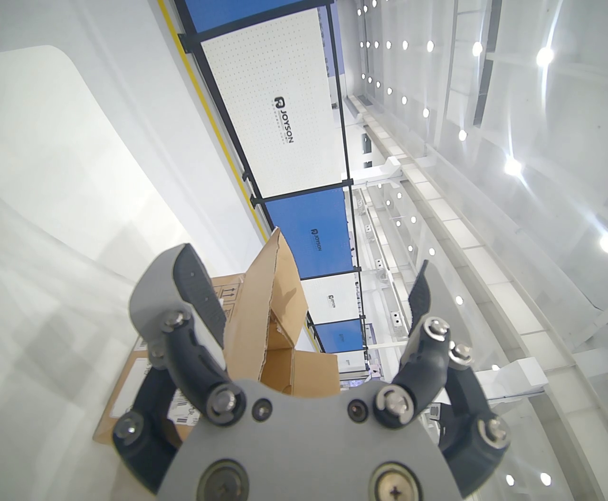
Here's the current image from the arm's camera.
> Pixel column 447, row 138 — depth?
5.60 m
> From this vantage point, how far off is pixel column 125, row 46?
1.10 m
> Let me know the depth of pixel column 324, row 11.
1.62 m
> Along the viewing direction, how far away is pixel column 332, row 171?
2.46 m
